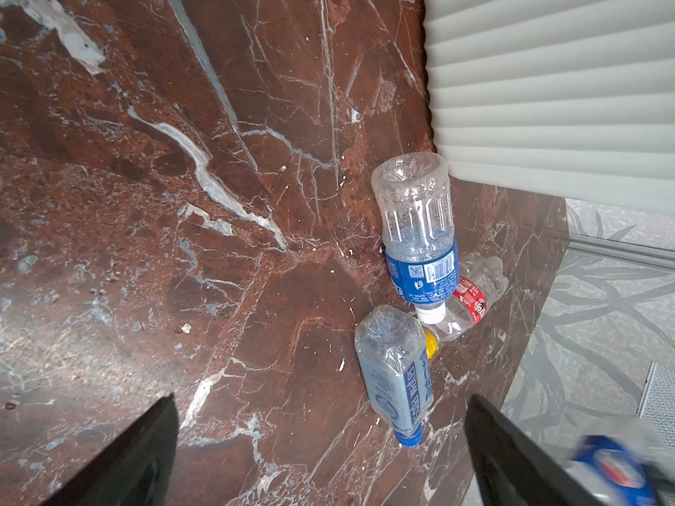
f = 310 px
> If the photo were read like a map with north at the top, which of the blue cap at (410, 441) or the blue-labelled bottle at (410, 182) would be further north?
The blue-labelled bottle.
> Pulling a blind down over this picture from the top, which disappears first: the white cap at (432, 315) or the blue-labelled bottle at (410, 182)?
The blue-labelled bottle.
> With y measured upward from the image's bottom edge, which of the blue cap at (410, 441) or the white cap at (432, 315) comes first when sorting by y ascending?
The blue cap.
